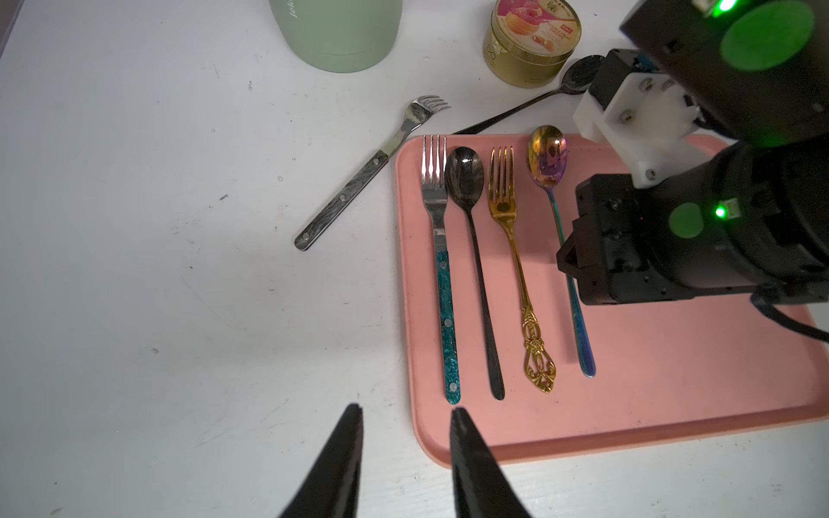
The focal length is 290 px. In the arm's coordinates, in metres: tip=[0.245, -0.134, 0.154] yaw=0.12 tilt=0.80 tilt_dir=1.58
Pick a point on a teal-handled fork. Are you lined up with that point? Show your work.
Teal-handled fork: at (448, 314)
Going straight down, the gripper lands at: (390, 381)
Gap right in the picture ≈ 0.047 m
Gap up in the picture ≈ 0.050 m
Picture right, in the arm's axes = (cos(yaw), sin(yaw)) = (cos(0.12), sin(0.12)) = (0.993, 0.120)
Picture up, in the arm's axes = (-sin(yaw), cos(yaw)) = (-0.120, 0.993)
Move = gap right * picture right + gap up * picture up = 0.047 * (0.993, 0.120) + 0.050 * (-0.120, 0.993) = (0.041, 0.055) m
New position = tip + move = (0.245, -0.134) + (0.041, 0.055) = (0.286, -0.079) m
Length of the move = sqrt(0.041^2 + 0.055^2) = 0.069 m
Lined up (within 0.02 m)? 0.069 >= 0.02, so no
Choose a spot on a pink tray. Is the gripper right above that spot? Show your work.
Pink tray: at (672, 381)
Going straight down, the gripper lands at: (390, 381)
Gap right in the picture ≈ 0.244 m
Gap up in the picture ≈ -0.002 m
Picture right, in the arm's axes = (cos(yaw), sin(yaw)) = (cos(0.12), sin(0.12)) = (0.993, 0.120)
Picture up, in the arm's axes = (-sin(yaw), cos(yaw)) = (-0.120, 0.993)
Move = gap right * picture right + gap up * picture up = 0.244 * (0.993, 0.120) + (-0.002) * (-0.120, 0.993) = (0.243, 0.027) m
New position = tip + move = (0.245, -0.134) + (0.243, 0.027) = (0.488, -0.107) m
Length of the move = sqrt(0.243^2 + 0.027^2) = 0.244 m
Lined up (within 0.02 m)? 0.244 >= 0.02, so no
